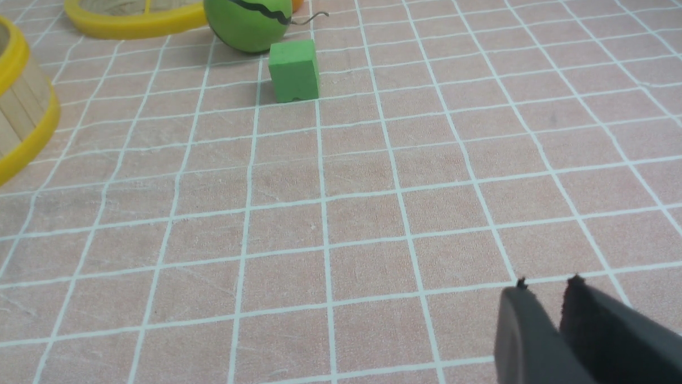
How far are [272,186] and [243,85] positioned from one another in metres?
0.14

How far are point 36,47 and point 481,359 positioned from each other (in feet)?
1.77

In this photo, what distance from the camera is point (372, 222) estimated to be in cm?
30.7

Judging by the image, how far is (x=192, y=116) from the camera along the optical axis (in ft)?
1.35

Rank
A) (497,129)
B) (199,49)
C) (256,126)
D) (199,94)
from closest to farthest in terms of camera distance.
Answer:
(497,129), (256,126), (199,94), (199,49)

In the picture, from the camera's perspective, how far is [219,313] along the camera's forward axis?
270 mm

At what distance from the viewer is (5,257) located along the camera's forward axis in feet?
1.04

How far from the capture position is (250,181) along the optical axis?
1.134 ft

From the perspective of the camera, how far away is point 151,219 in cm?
32.9

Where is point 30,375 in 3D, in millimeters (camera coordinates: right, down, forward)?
(-155, 92, 255)

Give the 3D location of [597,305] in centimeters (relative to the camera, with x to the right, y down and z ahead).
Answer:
(4.9, 2.2, 9.7)

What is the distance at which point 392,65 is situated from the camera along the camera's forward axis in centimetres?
44.2

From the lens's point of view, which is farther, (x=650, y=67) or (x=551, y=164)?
(x=650, y=67)

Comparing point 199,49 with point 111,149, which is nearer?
point 111,149

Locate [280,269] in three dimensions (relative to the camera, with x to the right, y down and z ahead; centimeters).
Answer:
(-3.4, 4.4, 28.8)

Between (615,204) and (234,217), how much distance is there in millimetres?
229

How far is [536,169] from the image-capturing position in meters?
0.33

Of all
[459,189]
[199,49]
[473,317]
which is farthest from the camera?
[199,49]

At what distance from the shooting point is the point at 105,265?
0.996 feet

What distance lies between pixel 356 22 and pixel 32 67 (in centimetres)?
28.5

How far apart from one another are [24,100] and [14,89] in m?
0.01

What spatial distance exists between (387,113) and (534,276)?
0.17m

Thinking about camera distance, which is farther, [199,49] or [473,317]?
[199,49]
